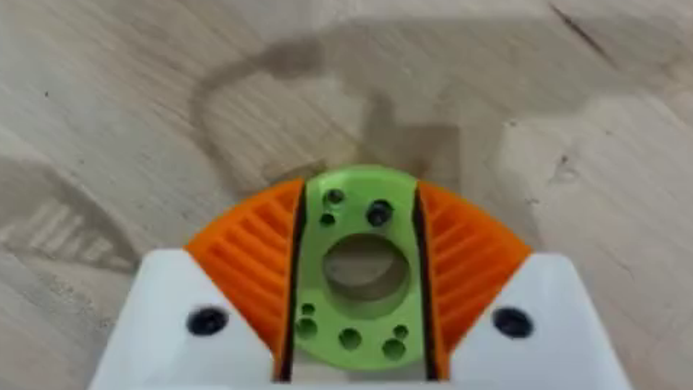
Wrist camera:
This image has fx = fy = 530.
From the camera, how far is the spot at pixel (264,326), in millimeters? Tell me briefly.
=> About 142 mm from the camera.
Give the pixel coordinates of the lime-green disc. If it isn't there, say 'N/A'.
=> (361,280)
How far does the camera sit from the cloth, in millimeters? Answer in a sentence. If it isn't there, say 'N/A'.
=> N/A
